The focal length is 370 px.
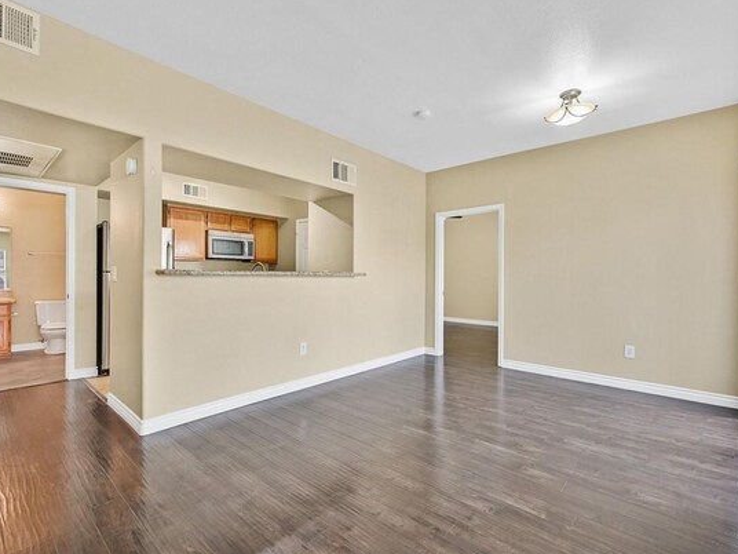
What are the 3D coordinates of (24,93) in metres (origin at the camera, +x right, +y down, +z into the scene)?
(-2.07, -1.10, 2.16)

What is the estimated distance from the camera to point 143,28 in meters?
2.37

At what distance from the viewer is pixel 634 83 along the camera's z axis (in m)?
3.09

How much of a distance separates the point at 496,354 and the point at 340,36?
15.7 feet

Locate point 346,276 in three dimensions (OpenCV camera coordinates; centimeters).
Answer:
(-28, 0, 439)

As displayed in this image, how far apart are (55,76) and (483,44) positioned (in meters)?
2.80

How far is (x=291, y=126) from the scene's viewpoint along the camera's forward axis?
3.73 m

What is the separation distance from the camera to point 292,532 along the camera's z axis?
1727 mm

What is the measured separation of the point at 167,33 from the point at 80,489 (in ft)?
9.37

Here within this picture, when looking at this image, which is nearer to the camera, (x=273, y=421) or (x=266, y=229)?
(x=273, y=421)

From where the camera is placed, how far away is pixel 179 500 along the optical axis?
6.40ft

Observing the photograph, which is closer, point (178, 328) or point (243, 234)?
point (178, 328)

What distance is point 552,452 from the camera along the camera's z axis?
2575 millimetres

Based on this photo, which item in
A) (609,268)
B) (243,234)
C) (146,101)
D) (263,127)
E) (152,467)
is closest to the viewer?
(152,467)

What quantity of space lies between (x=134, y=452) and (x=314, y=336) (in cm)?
196

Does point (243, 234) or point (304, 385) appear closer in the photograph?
point (304, 385)

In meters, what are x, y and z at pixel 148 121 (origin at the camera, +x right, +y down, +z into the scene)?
(-1.66, -1.16, 2.73)

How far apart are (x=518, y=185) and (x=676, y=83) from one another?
6.10 ft

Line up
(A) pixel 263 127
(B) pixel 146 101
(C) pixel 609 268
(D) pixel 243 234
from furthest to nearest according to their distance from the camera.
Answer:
1. (D) pixel 243 234
2. (C) pixel 609 268
3. (A) pixel 263 127
4. (B) pixel 146 101

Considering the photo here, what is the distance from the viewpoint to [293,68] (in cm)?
286

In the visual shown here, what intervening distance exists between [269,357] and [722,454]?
3.57 meters

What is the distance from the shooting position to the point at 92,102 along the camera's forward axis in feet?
8.02

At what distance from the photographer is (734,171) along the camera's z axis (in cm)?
350
